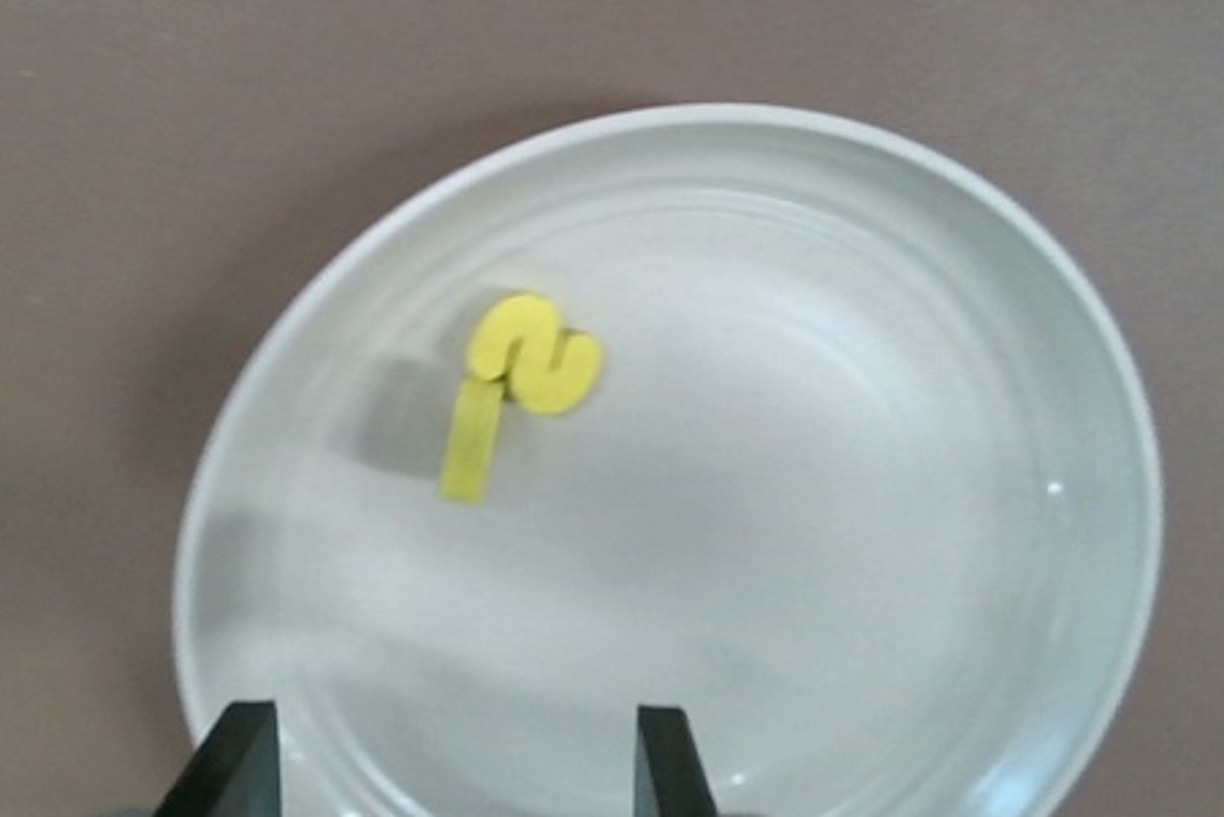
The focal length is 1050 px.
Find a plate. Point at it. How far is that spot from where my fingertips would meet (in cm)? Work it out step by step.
Where the fingertips would meet: at (461, 761), depth: about 16.4 cm
Plate: at (839, 517), depth: about 23.1 cm
Forward = object depth - fingertip depth = 23.1 - 16.4 = 6.7 cm
Right of the fingertips: about 7.9 cm
Down from the fingertips: about -2.9 cm
Total distance = sqrt(forward^2 + right^2 + down^2) = sqrt(6.7^2 + 7.9^2 + (-2.9)^2) = 10.8 cm
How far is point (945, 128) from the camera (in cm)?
21.5
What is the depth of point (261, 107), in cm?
19.5
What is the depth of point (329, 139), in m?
0.199
